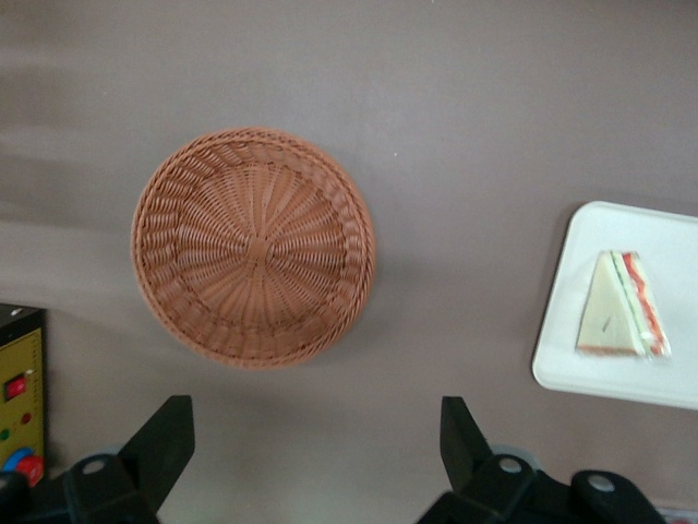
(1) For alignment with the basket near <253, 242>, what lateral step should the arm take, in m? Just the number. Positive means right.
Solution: -0.112
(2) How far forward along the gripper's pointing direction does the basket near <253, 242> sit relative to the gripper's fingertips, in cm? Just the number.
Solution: 39.1
